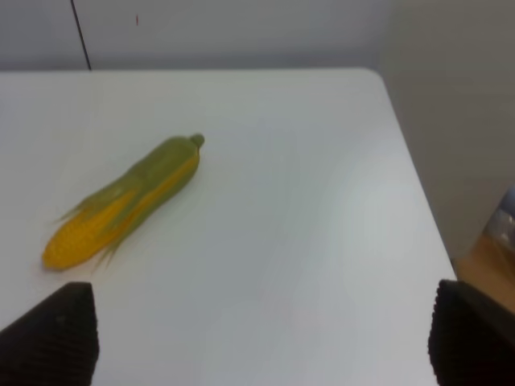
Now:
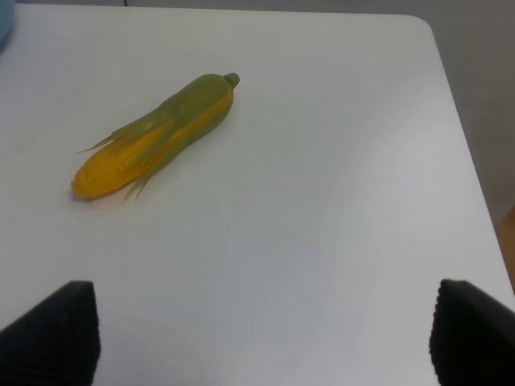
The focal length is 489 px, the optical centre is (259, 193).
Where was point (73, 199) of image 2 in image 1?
[44, 271]
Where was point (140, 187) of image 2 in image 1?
[111, 253]
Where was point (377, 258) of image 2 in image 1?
[350, 307]
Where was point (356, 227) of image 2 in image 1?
[327, 277]
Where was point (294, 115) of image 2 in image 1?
[259, 170]
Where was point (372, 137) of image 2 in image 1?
[335, 187]
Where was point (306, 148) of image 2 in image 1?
[273, 202]
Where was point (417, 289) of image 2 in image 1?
[390, 336]
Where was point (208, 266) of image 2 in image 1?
[184, 329]
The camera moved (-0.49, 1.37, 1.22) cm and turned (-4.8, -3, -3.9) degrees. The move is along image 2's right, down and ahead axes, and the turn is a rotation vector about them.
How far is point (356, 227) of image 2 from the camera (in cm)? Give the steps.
Match in image 1: (327, 277)
Lens distortion: small
Corrected for the turn = (327, 277) rotated by (4.8, 3, 3.9) degrees = (348, 241)
Parallax in y = 241 - 227 = 14 px
Pixels from centre = 241 - 193 = 48 px
Depth = (focal length · move down - pixels from centre · move ahead) / parallax = (489 · 1.37 - 48 · 1.22) / 14 = (669.93 - 58.56) / 14 = 611.37 / 14 = 43.7 cm
